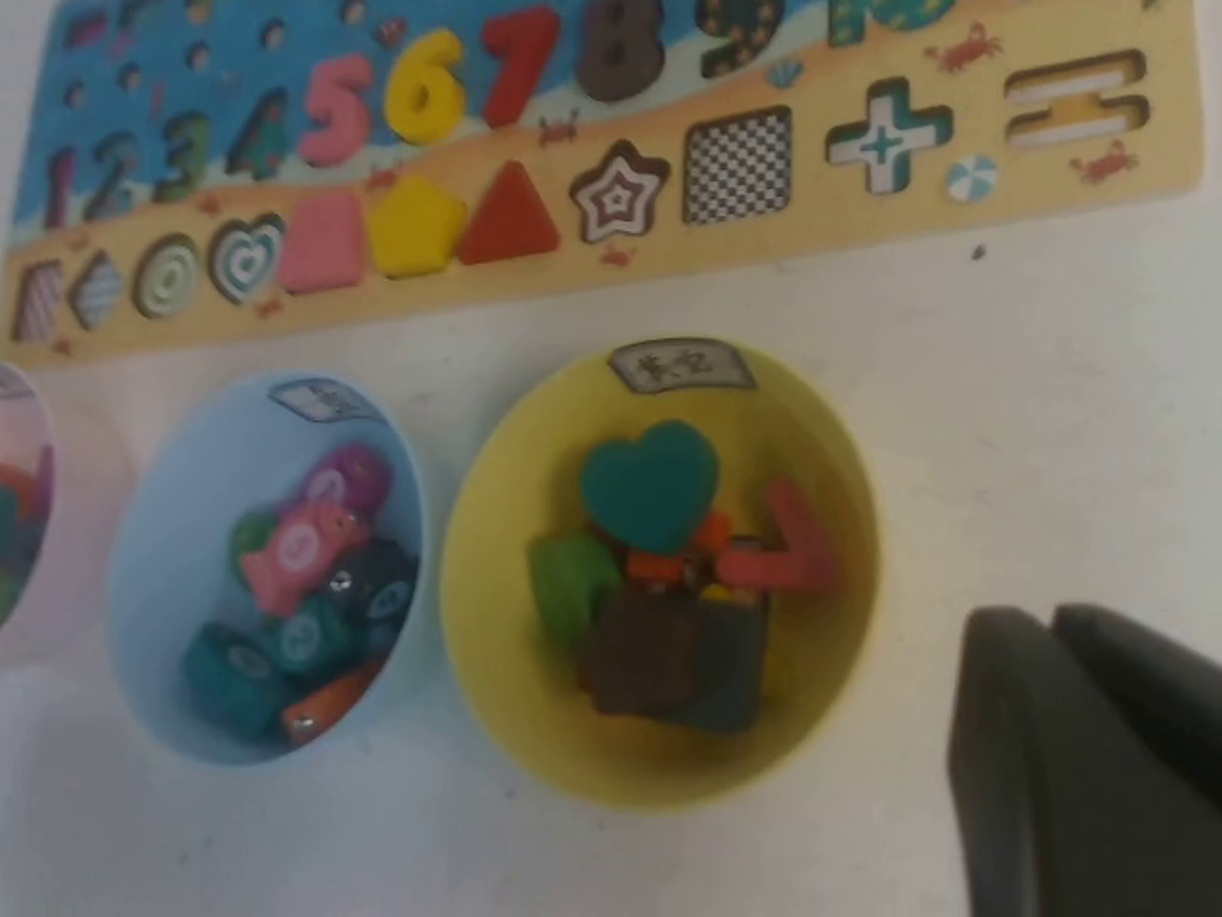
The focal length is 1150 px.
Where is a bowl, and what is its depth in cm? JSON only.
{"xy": [770, 428], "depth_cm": 33.3}
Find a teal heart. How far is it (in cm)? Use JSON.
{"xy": [652, 488], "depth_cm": 31.6}
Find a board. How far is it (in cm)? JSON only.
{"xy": [249, 170], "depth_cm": 46.6}
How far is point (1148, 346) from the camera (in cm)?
30.3
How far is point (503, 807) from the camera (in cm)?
35.6
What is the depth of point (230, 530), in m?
0.401
